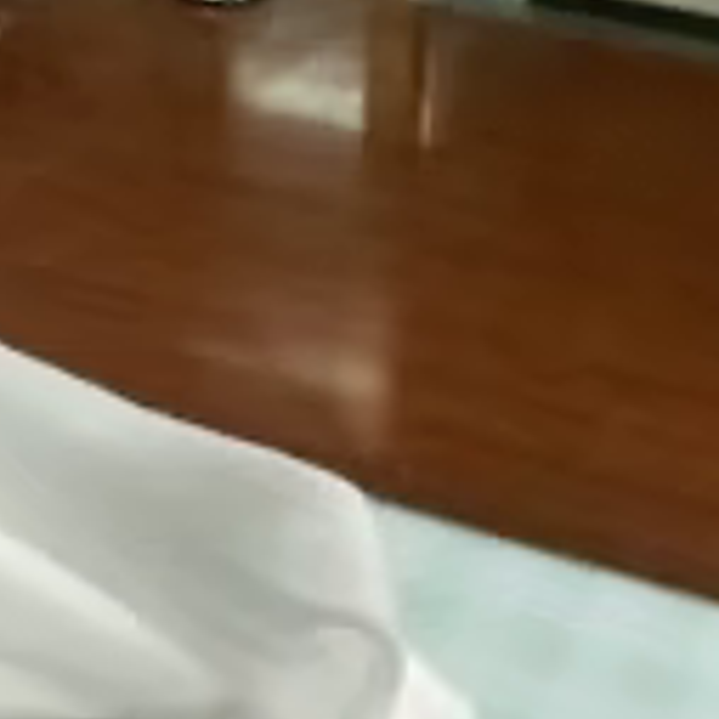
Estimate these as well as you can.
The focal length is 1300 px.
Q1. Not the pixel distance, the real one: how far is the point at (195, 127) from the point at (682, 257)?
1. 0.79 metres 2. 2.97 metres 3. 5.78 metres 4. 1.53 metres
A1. 1. 0.79 metres

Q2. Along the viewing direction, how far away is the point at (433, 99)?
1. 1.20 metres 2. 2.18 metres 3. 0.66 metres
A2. 2. 2.18 metres

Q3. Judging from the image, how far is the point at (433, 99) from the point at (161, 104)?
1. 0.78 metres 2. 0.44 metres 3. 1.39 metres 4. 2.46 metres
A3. 2. 0.44 metres

